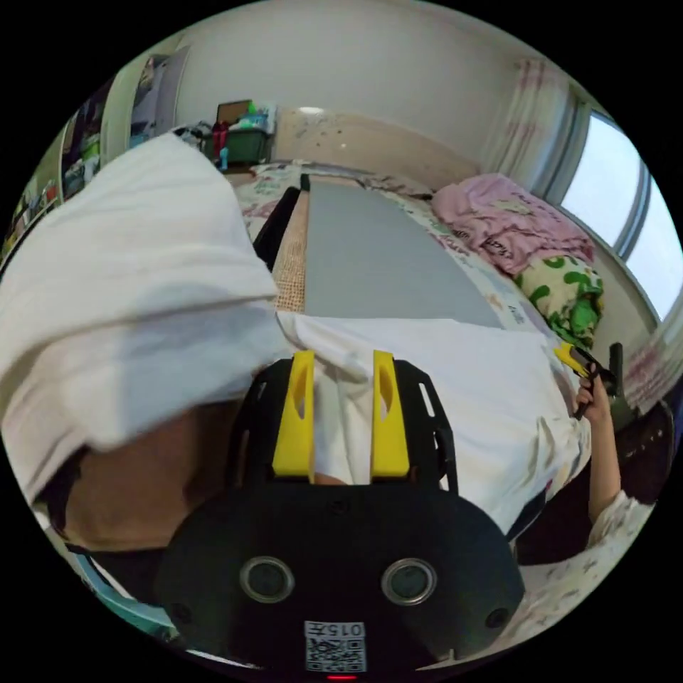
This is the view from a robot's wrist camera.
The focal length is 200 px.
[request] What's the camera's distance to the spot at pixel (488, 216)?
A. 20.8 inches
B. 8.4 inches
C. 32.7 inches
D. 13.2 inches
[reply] C
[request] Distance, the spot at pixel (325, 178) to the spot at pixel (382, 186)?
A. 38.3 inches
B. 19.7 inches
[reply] B
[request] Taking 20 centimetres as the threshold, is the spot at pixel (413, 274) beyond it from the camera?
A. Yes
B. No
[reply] A
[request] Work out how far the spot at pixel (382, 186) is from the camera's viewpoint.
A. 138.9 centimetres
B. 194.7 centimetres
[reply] A
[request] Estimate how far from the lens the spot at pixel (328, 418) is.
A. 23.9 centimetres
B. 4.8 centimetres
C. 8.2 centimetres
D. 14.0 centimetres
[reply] A
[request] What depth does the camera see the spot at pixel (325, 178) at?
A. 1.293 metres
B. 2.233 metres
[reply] A
